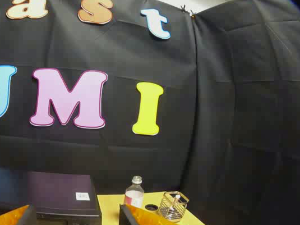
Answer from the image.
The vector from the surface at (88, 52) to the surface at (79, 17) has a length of 28.6 cm.
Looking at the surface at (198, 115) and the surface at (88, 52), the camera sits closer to the surface at (88, 52).
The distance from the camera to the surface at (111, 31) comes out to 96.7 cm.
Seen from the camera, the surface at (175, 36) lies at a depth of 119.6 cm.
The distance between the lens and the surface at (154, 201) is 72.6 cm.
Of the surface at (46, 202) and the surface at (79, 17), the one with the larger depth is the surface at (79, 17).
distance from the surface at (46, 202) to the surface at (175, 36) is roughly 129.3 cm
